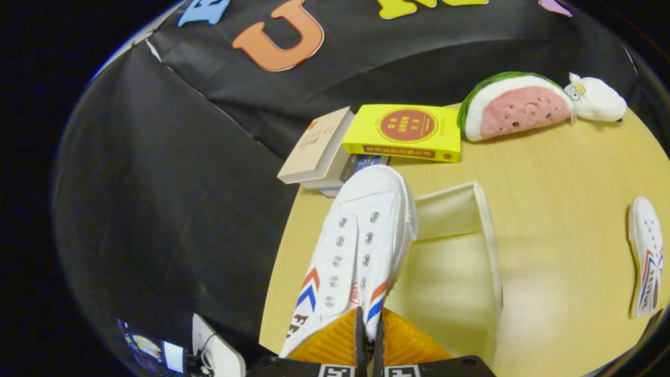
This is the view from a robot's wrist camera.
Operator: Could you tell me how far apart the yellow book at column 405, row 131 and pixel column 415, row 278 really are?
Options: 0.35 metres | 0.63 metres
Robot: 0.35 metres
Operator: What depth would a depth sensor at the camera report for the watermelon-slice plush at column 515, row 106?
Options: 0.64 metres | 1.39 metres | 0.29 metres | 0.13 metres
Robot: 0.29 metres
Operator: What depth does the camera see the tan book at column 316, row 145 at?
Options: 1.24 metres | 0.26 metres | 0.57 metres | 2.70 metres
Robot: 0.57 metres
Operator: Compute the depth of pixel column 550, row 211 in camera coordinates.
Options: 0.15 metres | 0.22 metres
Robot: 0.22 metres
